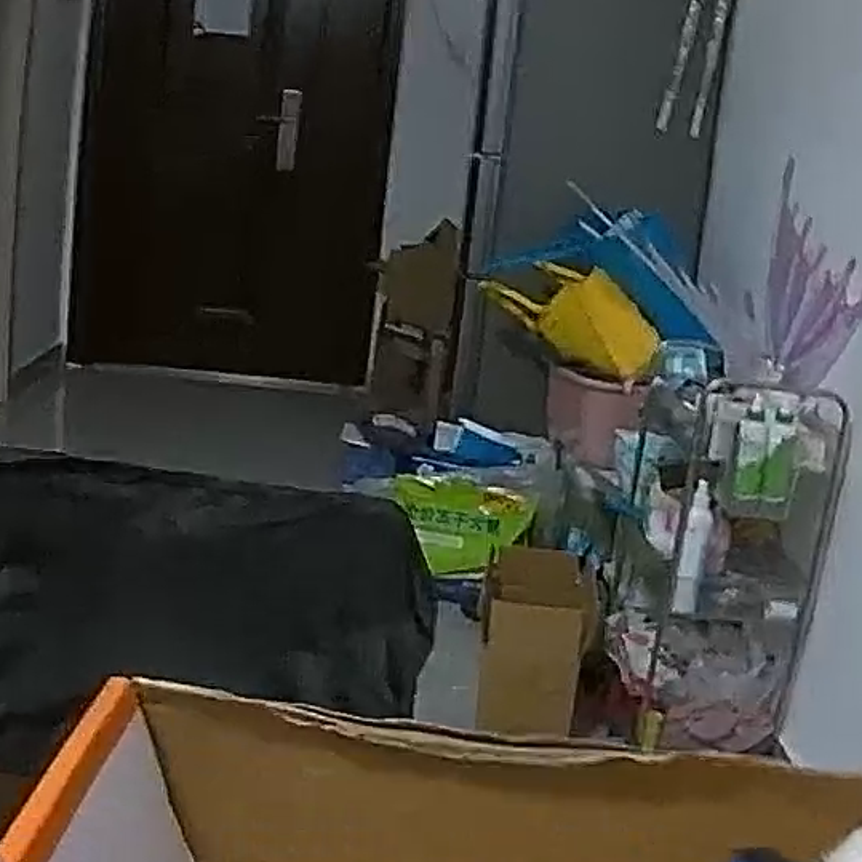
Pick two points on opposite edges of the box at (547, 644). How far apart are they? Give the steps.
Real size: about 16.9 cm
Edges: (483, 637), (584, 648)
Apparent size = sqrt((584 - 483)^2 + (648 - 637)^2) = 102 px
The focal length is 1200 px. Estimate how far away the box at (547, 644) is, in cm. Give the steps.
Depth = focal length * real size / apparent size = 1200 * 16.9 / 102 = 198.8 cm
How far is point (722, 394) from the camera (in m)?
1.758
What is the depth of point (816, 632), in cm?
182.7
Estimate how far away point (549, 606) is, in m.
1.948
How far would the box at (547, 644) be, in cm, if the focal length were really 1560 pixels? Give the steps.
Depth = focal length * real size / apparent size = 1560 * 16.9 / 102 = 258.5 cm
